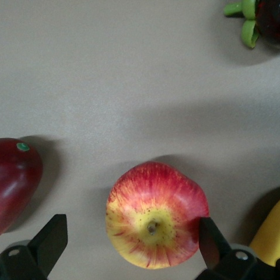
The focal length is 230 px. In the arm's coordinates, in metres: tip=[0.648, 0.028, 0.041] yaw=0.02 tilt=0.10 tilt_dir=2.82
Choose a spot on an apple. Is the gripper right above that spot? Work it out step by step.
Apple: pixel (156, 215)
Going straight down, the gripper lands at: (133, 228)
Offset right in the image ≈ 0.018 m
Offset up in the image ≈ 0.016 m
Image right, in the arm's axes = (cos(yaw), sin(yaw)) = (cos(0.02), sin(0.02)) = (1.000, 0.020)
Image up, in the arm's axes = (-sin(yaw), cos(yaw)) = (-0.020, 1.000)
Move = offset right × image right + offset up × image up = 0.018 × (1.000, 0.020) + 0.016 × (-0.020, 1.000) = (0.018, 0.016) m
Target = tip + move = (0.648, 0.028) + (0.018, 0.016) = (0.666, 0.044) m
Length of the move = √(0.018² + 0.016²) = 0.024 m
Lined up (within 0.02 m)? 0.024 ≥ 0.02, so no
